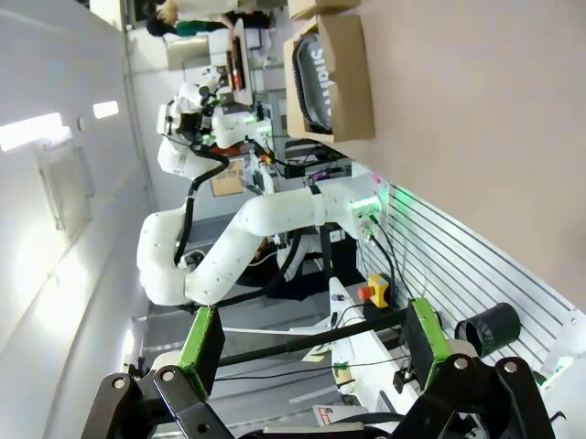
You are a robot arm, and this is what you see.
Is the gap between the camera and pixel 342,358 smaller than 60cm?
No.
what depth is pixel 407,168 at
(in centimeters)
Approx. 52.6cm.
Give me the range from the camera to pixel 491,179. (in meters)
Approx. 0.344m.
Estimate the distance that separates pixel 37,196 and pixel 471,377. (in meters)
Approx. 2.797m.
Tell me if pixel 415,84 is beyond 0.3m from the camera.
Yes.
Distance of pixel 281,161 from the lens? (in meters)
Approx. 2.338m.
